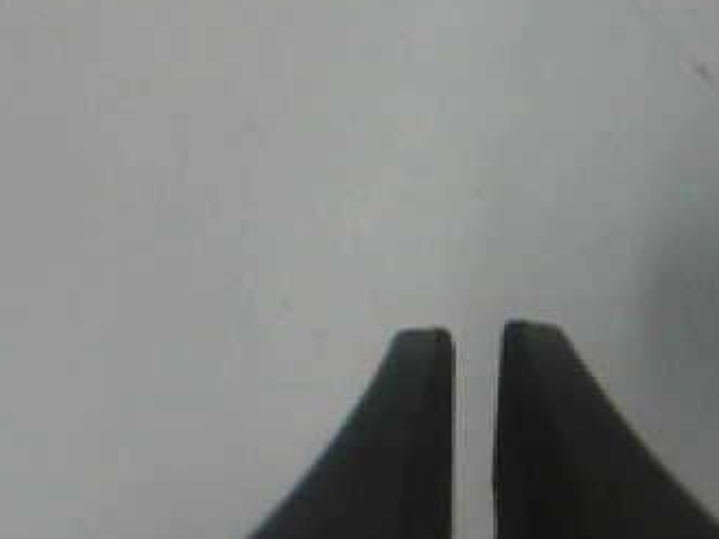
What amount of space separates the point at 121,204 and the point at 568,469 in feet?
0.539

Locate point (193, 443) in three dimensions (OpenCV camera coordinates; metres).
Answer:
(-0.033, 0.035, 0.235)

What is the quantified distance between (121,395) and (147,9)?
8.0 cm

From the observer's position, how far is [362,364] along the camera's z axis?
0.224 m

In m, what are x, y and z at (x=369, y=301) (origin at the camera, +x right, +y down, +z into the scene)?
(0.002, 0.006, 0.222)

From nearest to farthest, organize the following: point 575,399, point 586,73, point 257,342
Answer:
1. point 575,399
2. point 586,73
3. point 257,342

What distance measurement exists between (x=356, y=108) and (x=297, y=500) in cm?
14.3

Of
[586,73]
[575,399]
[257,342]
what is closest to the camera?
[575,399]

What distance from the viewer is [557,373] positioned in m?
0.104

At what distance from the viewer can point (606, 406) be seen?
9.9 cm

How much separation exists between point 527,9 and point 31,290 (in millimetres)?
120

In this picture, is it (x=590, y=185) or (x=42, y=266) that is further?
(x=42, y=266)

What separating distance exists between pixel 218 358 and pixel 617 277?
3.26 inches

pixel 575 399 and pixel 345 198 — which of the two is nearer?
pixel 575 399

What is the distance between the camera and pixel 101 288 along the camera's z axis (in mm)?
239

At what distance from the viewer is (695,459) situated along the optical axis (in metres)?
0.208

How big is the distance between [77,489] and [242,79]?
0.301 ft

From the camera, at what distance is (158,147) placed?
0.762ft

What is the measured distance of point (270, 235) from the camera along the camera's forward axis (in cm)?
22.7

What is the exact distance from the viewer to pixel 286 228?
0.741 ft

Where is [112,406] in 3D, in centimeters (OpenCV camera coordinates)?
(-5.0, 2.8, 24.0)

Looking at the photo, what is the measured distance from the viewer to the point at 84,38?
23.5 cm

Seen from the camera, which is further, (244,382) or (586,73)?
(244,382)
